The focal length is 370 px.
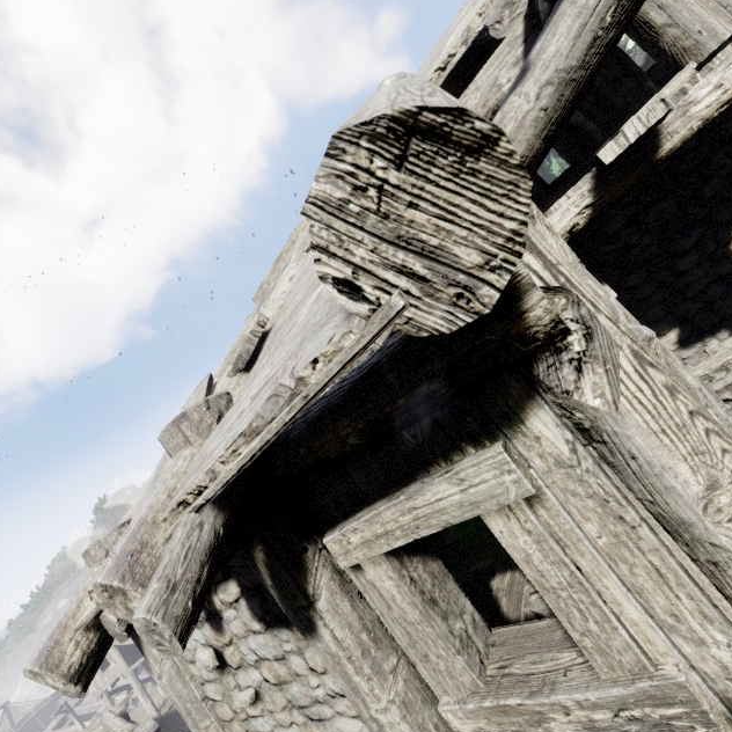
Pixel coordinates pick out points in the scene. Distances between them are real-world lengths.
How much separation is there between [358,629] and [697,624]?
5.62 ft

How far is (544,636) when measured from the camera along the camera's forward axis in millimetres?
2172

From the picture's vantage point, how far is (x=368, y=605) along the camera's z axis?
2.41m

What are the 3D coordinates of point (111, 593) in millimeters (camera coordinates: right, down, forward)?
(-1227, 1096, 1780)

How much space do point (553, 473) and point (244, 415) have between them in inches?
53.9

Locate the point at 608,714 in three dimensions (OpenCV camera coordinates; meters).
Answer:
(1.13, 1.62, 1.72)

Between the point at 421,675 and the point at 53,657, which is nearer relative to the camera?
the point at 421,675

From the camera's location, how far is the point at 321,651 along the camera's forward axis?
7.58 feet

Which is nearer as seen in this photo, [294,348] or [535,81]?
[294,348]

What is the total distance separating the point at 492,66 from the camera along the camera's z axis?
275 inches

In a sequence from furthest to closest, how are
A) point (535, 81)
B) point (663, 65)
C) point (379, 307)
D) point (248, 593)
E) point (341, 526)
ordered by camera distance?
point (663, 65) → point (535, 81) → point (248, 593) → point (341, 526) → point (379, 307)

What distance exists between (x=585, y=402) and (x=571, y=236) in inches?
100

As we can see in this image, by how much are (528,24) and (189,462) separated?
884cm

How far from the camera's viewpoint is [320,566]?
237cm

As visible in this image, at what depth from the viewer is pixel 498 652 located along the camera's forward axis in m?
2.28

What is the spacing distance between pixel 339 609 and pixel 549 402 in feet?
5.96

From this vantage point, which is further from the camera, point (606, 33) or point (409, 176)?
point (606, 33)

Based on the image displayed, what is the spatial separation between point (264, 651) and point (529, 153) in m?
4.74

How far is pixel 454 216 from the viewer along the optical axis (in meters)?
0.88

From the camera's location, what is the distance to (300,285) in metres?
3.16

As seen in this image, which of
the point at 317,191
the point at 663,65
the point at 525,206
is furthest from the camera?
the point at 663,65

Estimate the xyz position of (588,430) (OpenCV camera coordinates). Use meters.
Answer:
(0.88, 0.25, 1.47)

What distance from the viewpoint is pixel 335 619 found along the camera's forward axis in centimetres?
229
